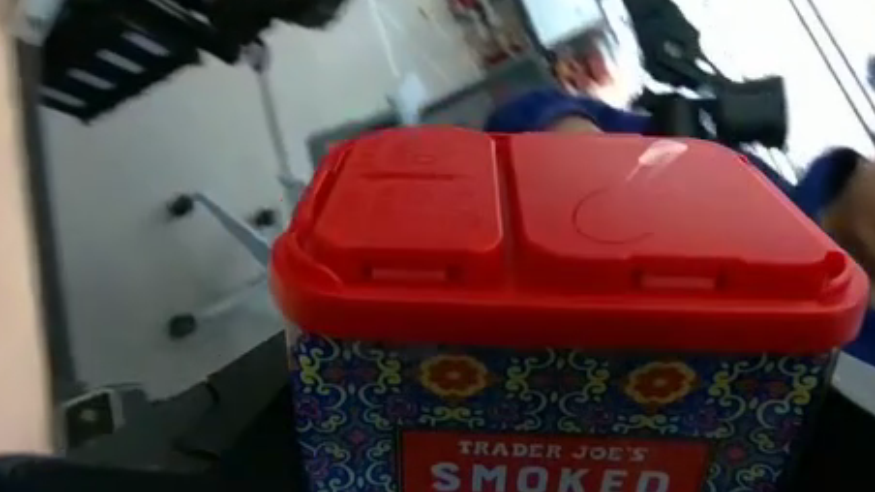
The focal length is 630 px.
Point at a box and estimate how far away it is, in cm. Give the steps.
Location: (570, 299)
Opposite edges: (291, 341), (846, 341)
Apparent span = 846 − 291 = 555 px
True span ≈ 5.9 cm
Depth = focal length × true span ÷ apparent span = 630 × 5.9 ÷ 555 = 6.7 cm
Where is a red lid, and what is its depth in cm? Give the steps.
Location: (471, 239)
Opposite edges: (289, 229), (842, 252)
Apparent span = √((842 − 289)² + (252 − 229)²) = 553 px
True span ≈ 6.0 cm
Depth = focal length × true span ÷ apparent span = 630 × 6.0 ÷ 553 = 6.8 cm
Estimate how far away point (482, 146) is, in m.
0.09
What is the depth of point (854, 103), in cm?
278.4
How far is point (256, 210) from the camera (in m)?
2.22
